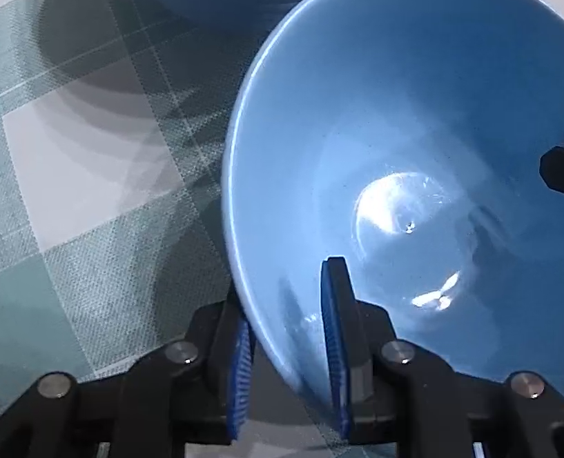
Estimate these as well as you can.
The light blue bowl near <433, 144> is how far from the spot at <121, 71>? Answer in millimetres. Roughly is fine. Number only. 158
The spot at <406, 172> is how far from the spot at <352, 412>? Answer in millimetres. Roughly is fine. Number only. 137
The spot at <235, 454> is how far from the spot at <119, 429>? Answer in millimetres. Roughly is fine. Number only. 134
The spot at <509, 249> is how far from the spot at <146, 248>? Answer in millimetres. Roughly is fine. Number only. 168
Depth estimate for the spot at <509, 249>, please. Answer in millimetres. Roughly is fine. Number only. 181
How much farther from the viewer is the light blue bowl near <433, 144> than the spot at <119, 429>? Answer in millimetres. Roughly is fine. Number only. 124
Along the viewing direction, how far away is the spot at <146, 248>? Answer in millimetres. Roughly is fine. Number only. 184
Find out if the spot at <235, 454> is farther than 87 millimetres from the camera
Write 1 for yes and 0 for no. 1
